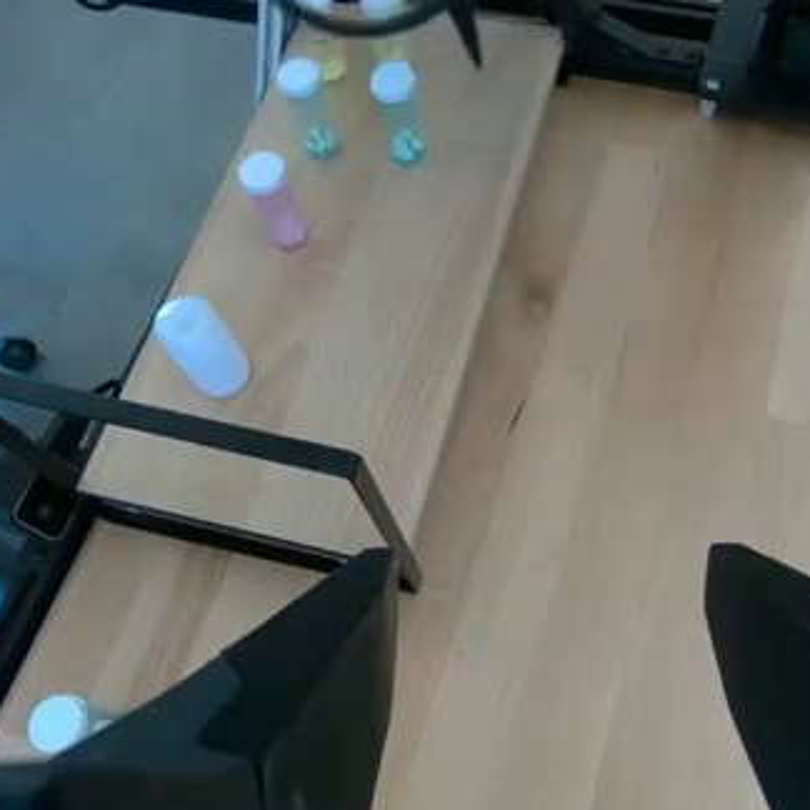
Aligning the claw with the translucent pink plastic bottle near x=263, y=173 in the gripper frame takes 13.9 centimeters left and 3.8 centimeters up.
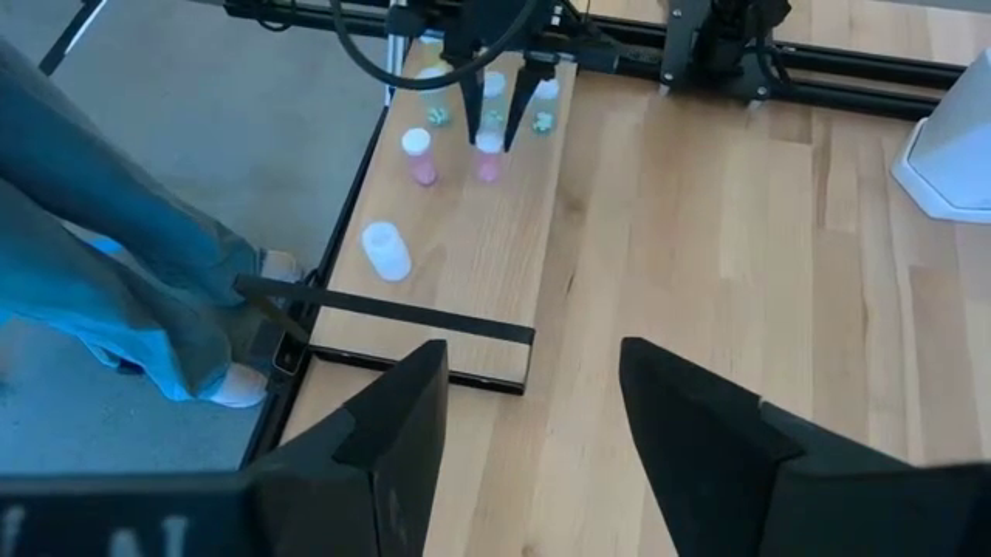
Aligning the claw with the cap near x=486, y=140 in the gripper frame takes 1.8 centimeters left and 1.3 centimeters up.
